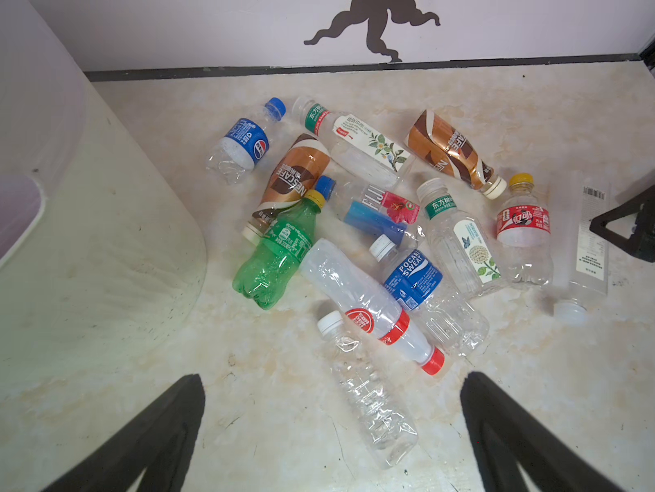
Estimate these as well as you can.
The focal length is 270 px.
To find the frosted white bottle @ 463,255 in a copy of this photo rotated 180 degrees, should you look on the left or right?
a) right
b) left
b) left

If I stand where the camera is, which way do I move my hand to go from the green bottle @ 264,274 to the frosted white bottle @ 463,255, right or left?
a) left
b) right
b) right

